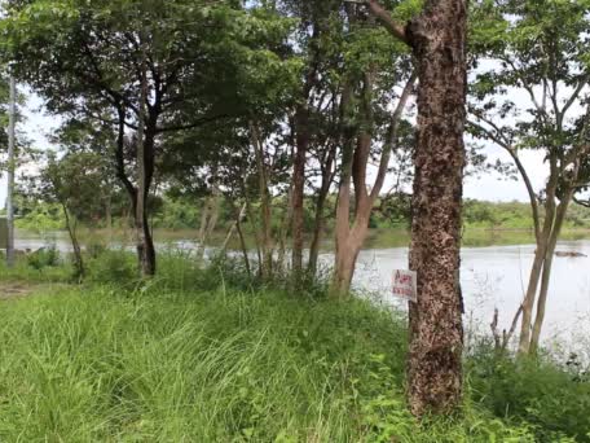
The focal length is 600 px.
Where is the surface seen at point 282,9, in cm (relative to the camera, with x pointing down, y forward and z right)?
(-272, 777, -16)

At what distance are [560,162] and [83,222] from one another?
347 inches

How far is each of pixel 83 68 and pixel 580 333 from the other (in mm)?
6909

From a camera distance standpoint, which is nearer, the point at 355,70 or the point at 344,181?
the point at 355,70

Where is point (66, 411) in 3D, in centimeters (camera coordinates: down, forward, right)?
(89, 278, -107)

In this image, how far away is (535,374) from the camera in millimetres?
3829

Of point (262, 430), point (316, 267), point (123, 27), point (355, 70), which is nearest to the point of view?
point (262, 430)

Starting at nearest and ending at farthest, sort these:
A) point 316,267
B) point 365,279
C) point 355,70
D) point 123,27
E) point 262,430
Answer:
point 262,430 < point 123,27 < point 355,70 < point 316,267 < point 365,279

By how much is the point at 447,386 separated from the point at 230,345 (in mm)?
1244

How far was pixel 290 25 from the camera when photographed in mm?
6341

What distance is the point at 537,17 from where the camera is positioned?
6.11 m

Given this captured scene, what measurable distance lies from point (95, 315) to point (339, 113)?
4.87m

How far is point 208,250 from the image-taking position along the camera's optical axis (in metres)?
11.5

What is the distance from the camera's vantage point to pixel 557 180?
6649 mm

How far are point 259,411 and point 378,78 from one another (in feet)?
19.7

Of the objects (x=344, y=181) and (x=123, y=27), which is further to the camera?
(x=344, y=181)

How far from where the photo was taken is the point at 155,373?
311 centimetres

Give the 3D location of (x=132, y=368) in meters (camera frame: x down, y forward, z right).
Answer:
(0.78, 3.19, -0.87)

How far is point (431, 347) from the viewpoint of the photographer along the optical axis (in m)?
2.94

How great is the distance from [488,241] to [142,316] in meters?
31.0

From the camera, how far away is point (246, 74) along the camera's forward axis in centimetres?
593

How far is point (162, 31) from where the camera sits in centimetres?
536

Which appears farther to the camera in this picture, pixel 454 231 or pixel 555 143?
pixel 555 143
